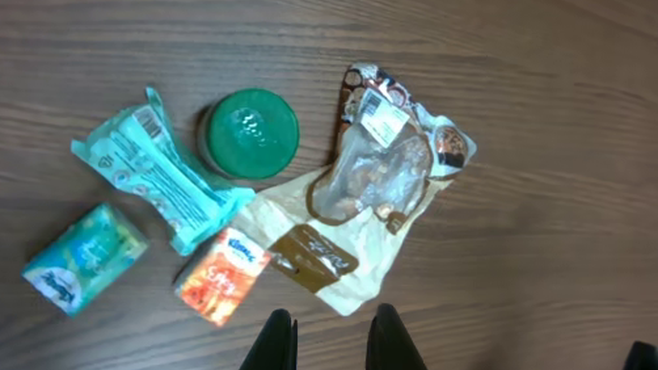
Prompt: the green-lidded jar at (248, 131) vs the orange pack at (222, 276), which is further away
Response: orange pack

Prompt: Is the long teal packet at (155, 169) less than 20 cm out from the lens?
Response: no

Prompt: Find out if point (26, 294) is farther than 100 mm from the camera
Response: yes

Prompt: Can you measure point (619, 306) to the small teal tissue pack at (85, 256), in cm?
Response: 66.8

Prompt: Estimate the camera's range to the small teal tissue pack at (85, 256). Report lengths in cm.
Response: 31.5

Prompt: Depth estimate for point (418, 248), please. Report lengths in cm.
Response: 46.5

